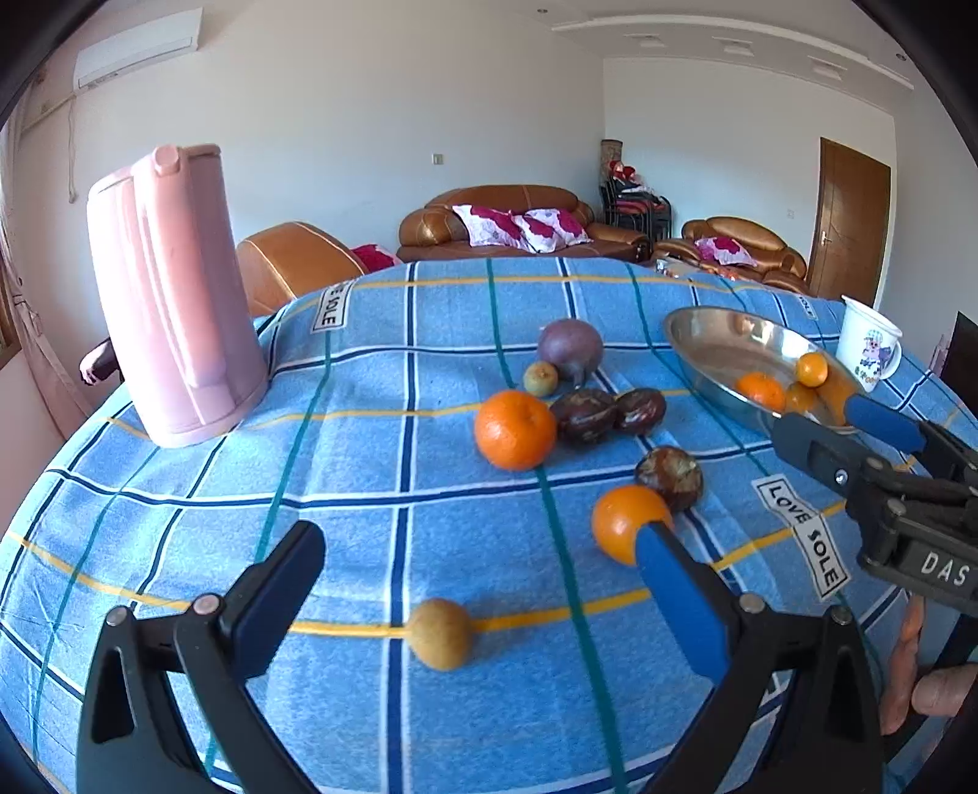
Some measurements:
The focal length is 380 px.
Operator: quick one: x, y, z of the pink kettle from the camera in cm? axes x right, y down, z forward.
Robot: [-17.1, -7.1, 14.7]
